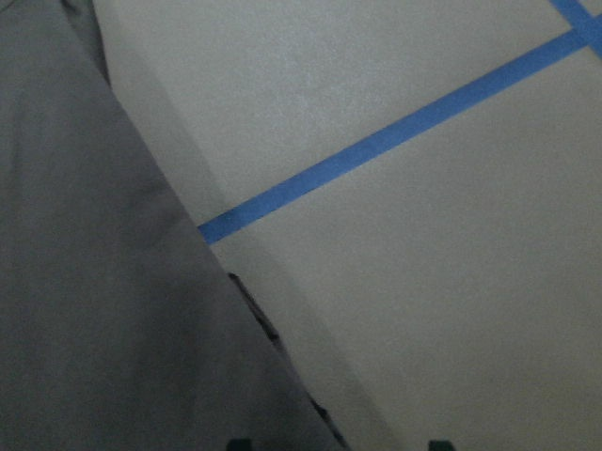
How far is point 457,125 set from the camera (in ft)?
0.61

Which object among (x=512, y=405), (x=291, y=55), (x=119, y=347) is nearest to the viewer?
(x=512, y=405)

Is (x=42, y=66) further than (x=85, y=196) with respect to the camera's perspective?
Yes

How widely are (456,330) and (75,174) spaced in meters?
0.18

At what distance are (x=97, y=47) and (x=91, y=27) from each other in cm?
1.3

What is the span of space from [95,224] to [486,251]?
0.542 feet

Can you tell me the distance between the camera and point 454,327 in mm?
165

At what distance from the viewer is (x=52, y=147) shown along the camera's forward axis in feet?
0.67

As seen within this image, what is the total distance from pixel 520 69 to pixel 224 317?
16.5 cm

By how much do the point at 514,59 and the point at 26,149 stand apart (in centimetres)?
22.9

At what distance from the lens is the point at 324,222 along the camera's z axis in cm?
18.3

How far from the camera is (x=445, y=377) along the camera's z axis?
0.528 ft

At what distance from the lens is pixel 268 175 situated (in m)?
0.19

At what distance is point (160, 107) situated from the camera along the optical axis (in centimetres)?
21.0

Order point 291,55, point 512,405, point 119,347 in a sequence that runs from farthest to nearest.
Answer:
point 291,55
point 119,347
point 512,405

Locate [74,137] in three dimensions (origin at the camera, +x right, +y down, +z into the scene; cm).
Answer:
(-10.7, -4.1, 20.5)

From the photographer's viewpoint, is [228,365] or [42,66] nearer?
[228,365]

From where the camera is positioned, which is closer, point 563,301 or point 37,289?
point 563,301

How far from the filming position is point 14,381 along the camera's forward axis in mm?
181

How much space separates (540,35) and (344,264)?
0.14 meters

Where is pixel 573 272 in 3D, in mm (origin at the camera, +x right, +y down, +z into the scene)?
(103, 18, 164)

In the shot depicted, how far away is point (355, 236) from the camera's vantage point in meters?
0.18

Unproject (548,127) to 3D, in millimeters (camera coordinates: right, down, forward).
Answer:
(103, -40, 181)
